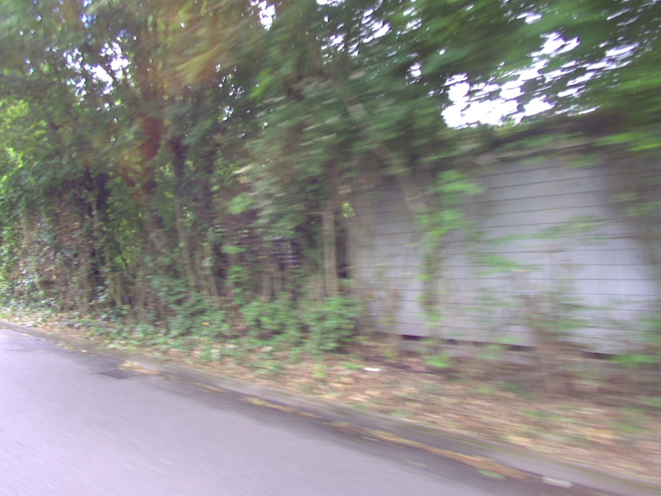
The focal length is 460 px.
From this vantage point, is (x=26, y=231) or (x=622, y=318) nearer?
(x=622, y=318)

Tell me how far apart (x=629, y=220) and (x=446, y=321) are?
215 centimetres

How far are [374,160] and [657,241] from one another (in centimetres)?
250

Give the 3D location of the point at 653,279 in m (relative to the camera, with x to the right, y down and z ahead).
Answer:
(2.76, 0.27, 4.25)

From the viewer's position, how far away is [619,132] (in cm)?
335

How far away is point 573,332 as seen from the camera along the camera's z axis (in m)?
4.31

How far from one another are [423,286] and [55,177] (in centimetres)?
740

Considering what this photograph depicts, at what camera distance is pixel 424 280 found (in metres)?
5.46

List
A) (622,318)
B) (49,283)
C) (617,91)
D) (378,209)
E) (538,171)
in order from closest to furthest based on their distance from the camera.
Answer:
(617,91), (622,318), (538,171), (378,209), (49,283)

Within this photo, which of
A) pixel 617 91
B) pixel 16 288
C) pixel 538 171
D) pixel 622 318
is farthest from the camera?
pixel 16 288

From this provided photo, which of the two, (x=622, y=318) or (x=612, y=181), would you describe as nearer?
(x=622, y=318)

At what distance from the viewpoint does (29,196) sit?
9638mm

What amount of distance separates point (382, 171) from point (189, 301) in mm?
4128

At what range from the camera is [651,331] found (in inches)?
162

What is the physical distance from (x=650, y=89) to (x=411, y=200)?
6.75 feet

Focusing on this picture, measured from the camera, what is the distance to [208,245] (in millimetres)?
7239

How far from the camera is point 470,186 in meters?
4.40

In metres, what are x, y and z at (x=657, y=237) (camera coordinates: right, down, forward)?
(2.33, -0.08, 3.54)

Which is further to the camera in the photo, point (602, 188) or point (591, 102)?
point (602, 188)

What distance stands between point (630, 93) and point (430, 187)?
1.65 meters

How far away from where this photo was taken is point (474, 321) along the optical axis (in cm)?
508

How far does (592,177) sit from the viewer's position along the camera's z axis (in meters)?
4.02

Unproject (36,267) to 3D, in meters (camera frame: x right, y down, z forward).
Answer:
(-6.61, 0.42, 9.93)
